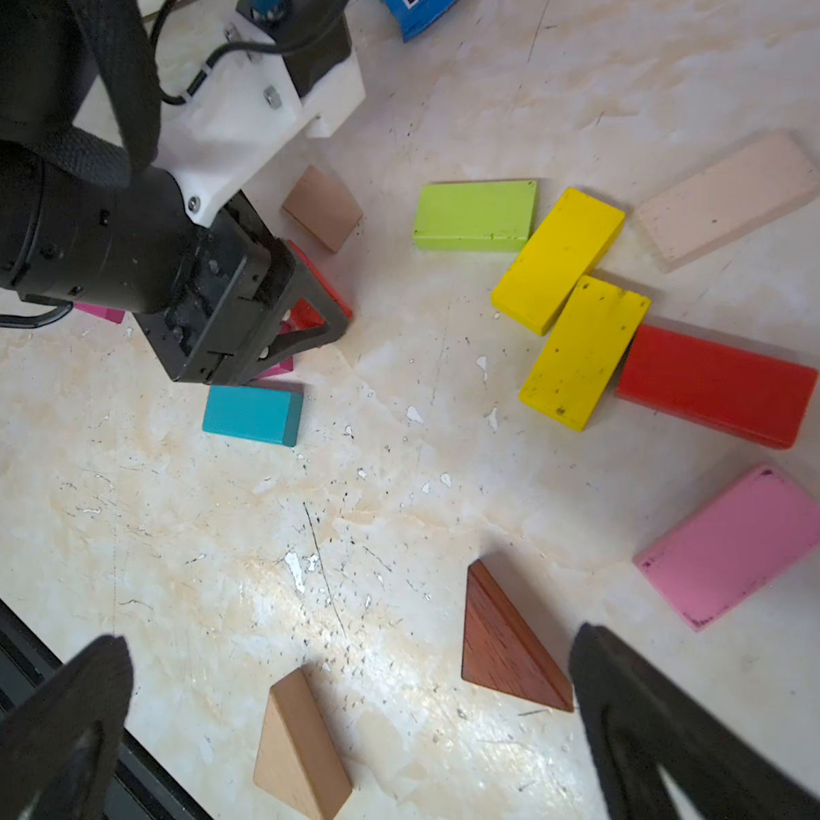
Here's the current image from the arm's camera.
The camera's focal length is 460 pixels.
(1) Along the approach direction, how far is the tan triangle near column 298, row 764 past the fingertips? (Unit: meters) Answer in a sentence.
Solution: Ignoring sideways offset, the tan triangle near column 298, row 764 is ahead of the fingertips along the tool axis by 0.055 m.
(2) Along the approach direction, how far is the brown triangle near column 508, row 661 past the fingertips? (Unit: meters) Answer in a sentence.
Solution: Ignoring sideways offset, the brown triangle near column 508, row 661 is ahead of the fingertips along the tool axis by 0.057 m.
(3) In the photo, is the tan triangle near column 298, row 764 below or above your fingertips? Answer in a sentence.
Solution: In the photo, the tan triangle near column 298, row 764 is below the fingertips.
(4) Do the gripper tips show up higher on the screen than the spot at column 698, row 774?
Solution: Yes.
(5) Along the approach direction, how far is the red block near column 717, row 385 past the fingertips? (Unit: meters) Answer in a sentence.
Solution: Ignoring sideways offset, the red block near column 717, row 385 is ahead of the fingertips along the tool axis by 0.105 m.
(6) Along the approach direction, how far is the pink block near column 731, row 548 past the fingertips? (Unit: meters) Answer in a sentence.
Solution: Ignoring sideways offset, the pink block near column 731, row 548 is ahead of the fingertips along the tool axis by 0.069 m.
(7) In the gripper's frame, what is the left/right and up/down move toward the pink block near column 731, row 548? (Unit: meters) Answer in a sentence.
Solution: The sideways and vertical offset from the gripper's axis to the pink block near column 731, row 548 is 0.143 m right and 0.038 m down.
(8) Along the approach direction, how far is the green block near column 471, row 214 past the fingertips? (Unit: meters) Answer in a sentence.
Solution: Ignoring sideways offset, the green block near column 471, row 214 is ahead of the fingertips along the tool axis by 0.192 m.
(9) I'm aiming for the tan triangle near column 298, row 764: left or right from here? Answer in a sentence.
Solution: To reach the tan triangle near column 298, row 764, the hand has to go left.
